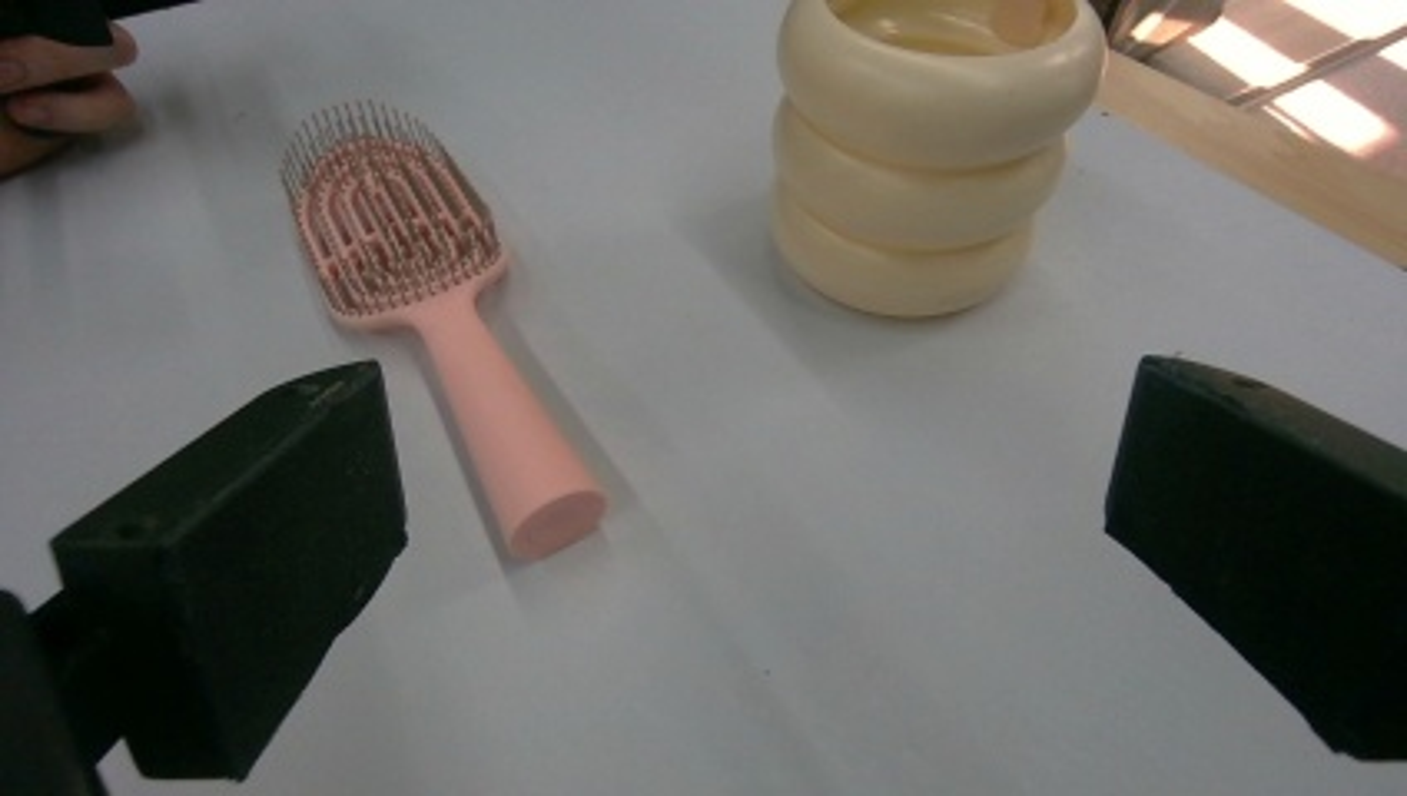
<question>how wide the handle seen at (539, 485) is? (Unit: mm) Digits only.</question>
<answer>24</answer>
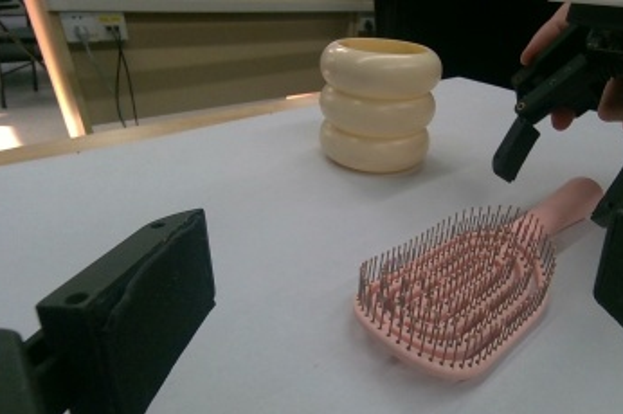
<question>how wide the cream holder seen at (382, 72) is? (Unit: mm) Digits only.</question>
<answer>97</answer>
